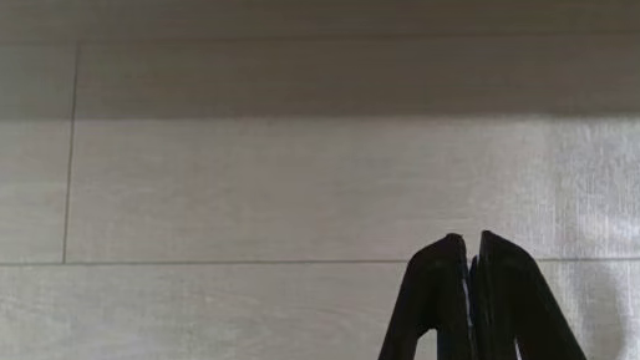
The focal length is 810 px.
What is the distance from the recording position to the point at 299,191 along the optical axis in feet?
2.216

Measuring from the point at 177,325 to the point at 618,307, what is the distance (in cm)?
35.1

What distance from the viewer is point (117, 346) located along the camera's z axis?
2.165ft

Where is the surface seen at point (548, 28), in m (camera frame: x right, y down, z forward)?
(0.191, -0.125, 0.684)

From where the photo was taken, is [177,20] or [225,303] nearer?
[225,303]

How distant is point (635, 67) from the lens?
2.182ft

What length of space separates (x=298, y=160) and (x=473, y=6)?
195 millimetres

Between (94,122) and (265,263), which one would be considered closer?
(265,263)

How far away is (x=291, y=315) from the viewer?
2.126ft

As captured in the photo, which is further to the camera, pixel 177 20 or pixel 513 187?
pixel 177 20

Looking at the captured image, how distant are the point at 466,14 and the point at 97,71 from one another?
31.4 centimetres

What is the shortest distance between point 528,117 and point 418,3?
0.443 ft

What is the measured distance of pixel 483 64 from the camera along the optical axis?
0.684 meters

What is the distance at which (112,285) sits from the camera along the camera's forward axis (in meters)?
0.674

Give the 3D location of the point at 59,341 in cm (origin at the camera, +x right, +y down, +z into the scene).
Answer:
(-20.9, 13.2, 66.8)

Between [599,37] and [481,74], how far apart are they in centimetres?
10.2

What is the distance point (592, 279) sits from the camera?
2.049 ft

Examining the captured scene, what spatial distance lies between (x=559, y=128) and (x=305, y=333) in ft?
0.866

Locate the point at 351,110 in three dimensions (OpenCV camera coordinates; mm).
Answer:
(28, -56, 688)

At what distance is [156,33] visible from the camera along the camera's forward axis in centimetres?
73.0

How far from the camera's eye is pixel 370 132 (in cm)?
68.1
